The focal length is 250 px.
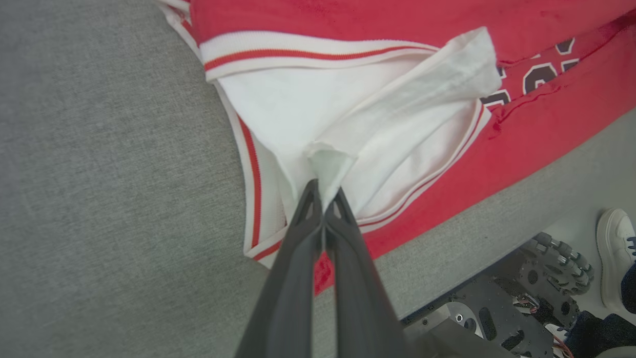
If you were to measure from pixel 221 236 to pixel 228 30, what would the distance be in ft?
0.368

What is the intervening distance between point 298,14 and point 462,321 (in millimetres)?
506

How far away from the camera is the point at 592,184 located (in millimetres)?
232

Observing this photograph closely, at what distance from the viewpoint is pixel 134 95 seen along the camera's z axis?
0.125 meters

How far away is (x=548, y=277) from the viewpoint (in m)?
0.441

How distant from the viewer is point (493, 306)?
0.447 metres

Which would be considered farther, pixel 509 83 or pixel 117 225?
pixel 509 83

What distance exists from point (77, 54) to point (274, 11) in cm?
10.6

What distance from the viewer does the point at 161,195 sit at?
0.423 feet

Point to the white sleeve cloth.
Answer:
[325, 165]

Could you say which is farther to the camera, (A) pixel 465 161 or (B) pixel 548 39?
(B) pixel 548 39

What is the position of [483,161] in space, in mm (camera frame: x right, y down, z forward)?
(116, -13, 176)

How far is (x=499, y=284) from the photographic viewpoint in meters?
0.460

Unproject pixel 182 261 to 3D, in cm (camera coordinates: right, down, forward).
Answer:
(-7.2, 4.4, 13.3)

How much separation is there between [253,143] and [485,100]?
16.4 cm

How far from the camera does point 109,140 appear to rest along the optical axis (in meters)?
0.122

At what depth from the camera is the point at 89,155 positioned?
4.72 inches
